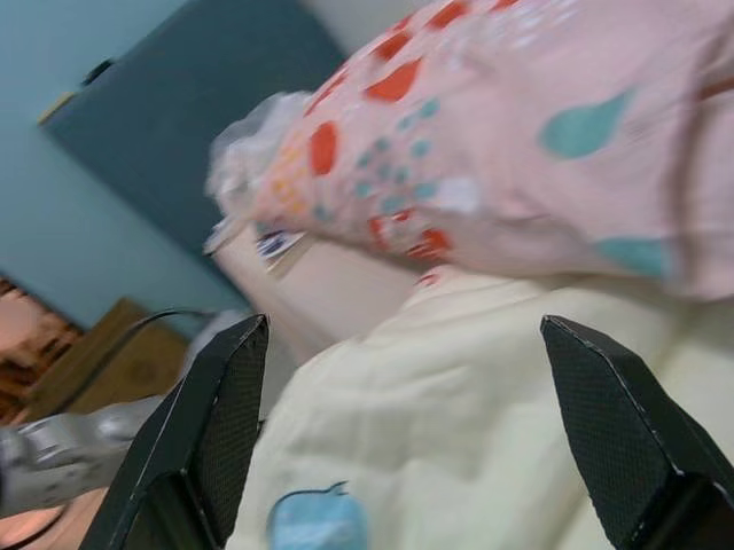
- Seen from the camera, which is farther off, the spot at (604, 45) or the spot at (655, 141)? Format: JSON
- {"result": "spot at (604, 45)"}
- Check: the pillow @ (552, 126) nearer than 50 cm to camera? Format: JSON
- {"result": true}
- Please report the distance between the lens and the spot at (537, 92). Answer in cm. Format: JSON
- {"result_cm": 24.3}
